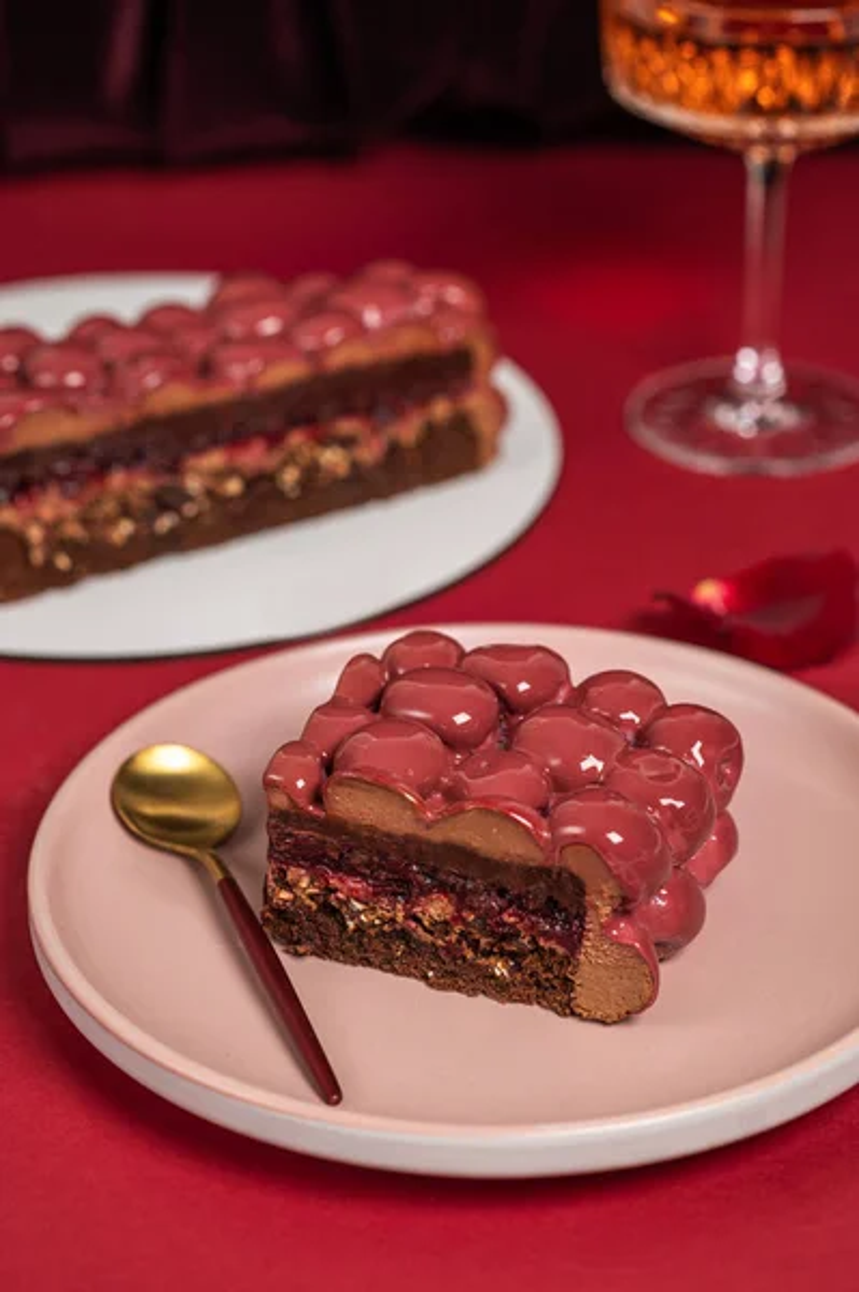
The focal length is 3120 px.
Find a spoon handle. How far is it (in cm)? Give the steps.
Position in the image: (278, 987)
Edge pixels: (222, 877), (336, 1103)
Size in pixels = √((336 - 222)² + (1103 - 877)²) = 253 px
Actual size ≈ 5.5 cm
Distance = focal length × actual size / size in pixels = 3120 × 5.5 / 253 = 67.8 cm
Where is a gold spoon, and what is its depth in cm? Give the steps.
Position in the image: (196, 827)
Edge pixels: (149, 746), (339, 1099)
Size in pixels = √((339 - 149)² + (1099 - 746)²) = 401 px
Actual size ≈ 9.4 cm
Distance = focal length × actual size / size in pixels = 3120 × 9.4 / 401 = 73.1 cm
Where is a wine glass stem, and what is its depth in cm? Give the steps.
Position in the image: (763, 278)
Edge pixels: (758, 401), (767, 151)
Size in pixels = √((767 - 758)² + (401 - 151)²) = 250 px
Actual size ≈ 7.9 cm
Distance = focal length × actual size / size in pixels = 3120 × 7.9 / 250 = 98.6 cm
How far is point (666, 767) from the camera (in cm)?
69.0
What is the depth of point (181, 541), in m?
0.92
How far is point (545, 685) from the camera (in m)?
0.72
